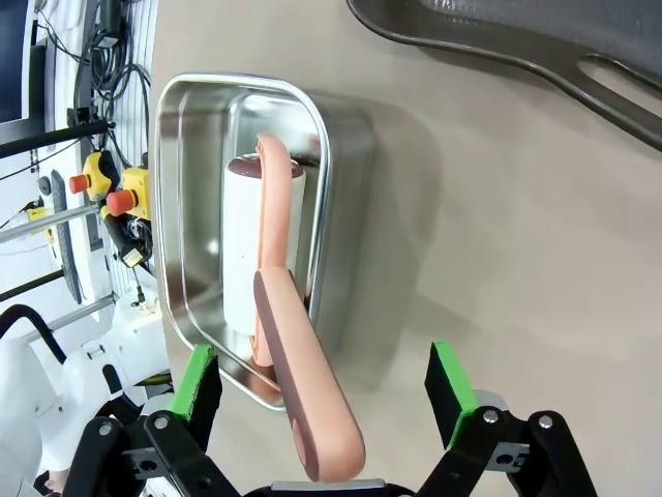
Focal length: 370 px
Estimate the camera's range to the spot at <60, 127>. Around 0.759 meters
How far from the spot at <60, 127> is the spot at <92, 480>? Around 1.029 meters
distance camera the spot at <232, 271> Around 0.207 meters
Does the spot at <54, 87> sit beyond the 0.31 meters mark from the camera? Yes
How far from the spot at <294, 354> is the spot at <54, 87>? Around 1.073 meters
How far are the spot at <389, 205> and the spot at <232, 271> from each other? Around 0.094 meters
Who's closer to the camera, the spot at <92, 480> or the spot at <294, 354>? The spot at <92, 480>
